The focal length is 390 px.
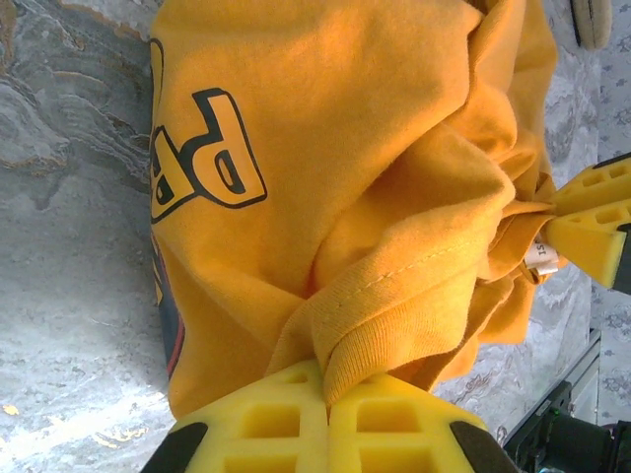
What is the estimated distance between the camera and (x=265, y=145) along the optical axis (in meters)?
0.12

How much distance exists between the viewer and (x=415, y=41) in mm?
113

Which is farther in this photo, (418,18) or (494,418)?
(494,418)

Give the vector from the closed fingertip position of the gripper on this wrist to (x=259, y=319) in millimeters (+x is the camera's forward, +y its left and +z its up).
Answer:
(4, 17, 14)

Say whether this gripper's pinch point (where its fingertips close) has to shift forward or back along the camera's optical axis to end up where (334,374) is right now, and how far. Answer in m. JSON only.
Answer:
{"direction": "back", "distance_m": 0.023}

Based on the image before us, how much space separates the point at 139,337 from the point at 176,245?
0.05 metres

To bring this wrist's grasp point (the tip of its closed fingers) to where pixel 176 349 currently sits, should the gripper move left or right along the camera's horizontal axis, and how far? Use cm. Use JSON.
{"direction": "left", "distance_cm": 4.9}

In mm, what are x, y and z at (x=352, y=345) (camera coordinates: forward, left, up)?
(71, -6, -20)

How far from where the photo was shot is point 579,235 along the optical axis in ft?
0.63

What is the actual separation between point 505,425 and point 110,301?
407 mm

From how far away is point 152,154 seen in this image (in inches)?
4.86

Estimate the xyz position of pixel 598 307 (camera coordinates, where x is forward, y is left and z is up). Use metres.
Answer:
(0.673, -0.490, -0.125)

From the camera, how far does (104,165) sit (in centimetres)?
13.0

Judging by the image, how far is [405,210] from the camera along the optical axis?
4.31 inches

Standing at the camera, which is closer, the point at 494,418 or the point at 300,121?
the point at 300,121

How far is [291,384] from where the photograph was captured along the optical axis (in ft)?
0.25

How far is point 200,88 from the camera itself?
114mm

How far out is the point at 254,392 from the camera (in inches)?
2.95

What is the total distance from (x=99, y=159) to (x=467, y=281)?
12.0 centimetres

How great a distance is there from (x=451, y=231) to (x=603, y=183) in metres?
0.18

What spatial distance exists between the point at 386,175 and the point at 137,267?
3.70 inches

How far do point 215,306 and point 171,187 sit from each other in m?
0.04

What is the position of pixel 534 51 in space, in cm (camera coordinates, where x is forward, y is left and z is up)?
(25.8, -14.5, 12.5)

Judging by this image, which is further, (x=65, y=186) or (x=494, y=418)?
(x=494, y=418)

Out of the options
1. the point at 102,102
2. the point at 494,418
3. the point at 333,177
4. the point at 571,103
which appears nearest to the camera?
the point at 333,177

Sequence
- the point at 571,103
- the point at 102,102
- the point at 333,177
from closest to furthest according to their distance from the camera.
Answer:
the point at 333,177, the point at 102,102, the point at 571,103

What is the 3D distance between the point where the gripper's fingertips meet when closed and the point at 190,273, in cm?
4.7
